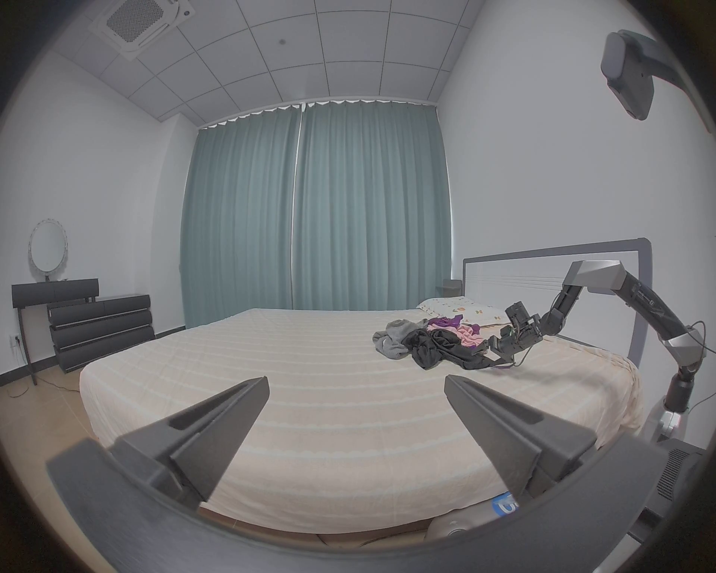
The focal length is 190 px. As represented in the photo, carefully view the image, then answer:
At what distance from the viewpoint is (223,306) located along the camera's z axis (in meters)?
2.02

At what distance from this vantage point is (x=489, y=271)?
1283 millimetres

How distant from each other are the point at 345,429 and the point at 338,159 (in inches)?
90.83

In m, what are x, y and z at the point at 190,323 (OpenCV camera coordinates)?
(-2.211, 0.491, 2.050)

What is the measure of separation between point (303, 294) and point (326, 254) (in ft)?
1.56

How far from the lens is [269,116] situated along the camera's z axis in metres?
1.86

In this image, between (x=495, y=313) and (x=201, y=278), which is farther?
(x=201, y=278)

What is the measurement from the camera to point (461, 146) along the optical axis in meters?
1.51

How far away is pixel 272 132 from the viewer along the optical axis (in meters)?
1.87

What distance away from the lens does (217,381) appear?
1.535 ft

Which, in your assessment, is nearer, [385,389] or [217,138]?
[385,389]

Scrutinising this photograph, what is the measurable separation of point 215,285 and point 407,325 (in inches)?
89.37

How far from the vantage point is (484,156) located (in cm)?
120.3

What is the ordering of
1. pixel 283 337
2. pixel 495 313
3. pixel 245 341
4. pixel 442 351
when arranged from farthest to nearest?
pixel 495 313 → pixel 283 337 → pixel 245 341 → pixel 442 351

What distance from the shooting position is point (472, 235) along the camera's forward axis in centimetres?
153.7

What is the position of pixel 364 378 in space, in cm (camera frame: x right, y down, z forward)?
(2.5, 28.4, 56.0)

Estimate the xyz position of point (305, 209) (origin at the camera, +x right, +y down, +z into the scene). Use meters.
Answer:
(-0.547, -0.811, 1.933)

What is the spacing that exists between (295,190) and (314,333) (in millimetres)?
1638

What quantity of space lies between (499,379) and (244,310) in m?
2.30

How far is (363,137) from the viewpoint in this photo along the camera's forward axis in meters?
1.88

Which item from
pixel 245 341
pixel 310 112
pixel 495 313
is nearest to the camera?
pixel 245 341

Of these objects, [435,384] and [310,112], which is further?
[310,112]

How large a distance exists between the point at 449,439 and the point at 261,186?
2.50 m
